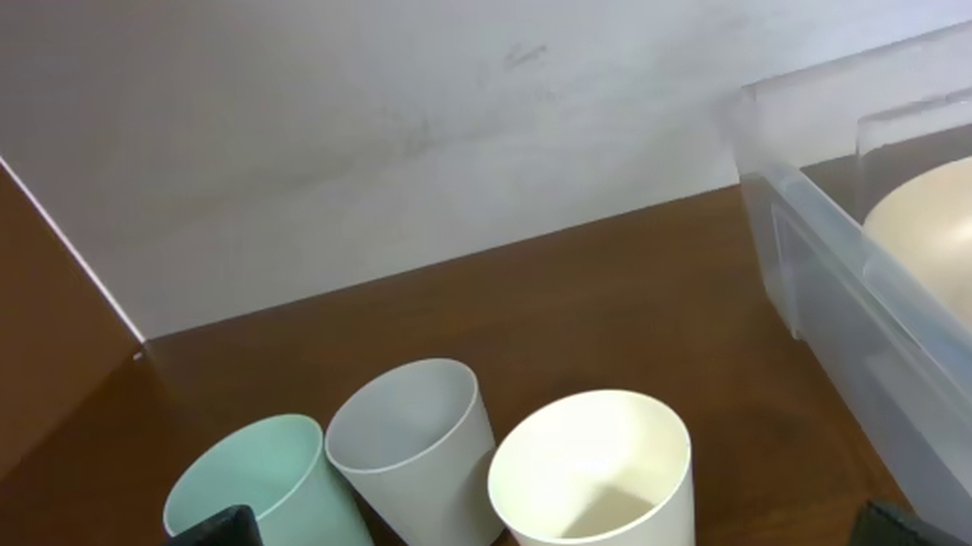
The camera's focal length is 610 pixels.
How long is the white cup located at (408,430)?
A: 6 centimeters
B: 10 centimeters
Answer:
B
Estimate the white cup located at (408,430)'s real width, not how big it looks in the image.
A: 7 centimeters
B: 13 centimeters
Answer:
A
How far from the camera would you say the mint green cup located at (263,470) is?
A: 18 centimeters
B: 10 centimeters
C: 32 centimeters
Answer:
C
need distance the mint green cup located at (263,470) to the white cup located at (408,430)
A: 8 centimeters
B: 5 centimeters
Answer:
A
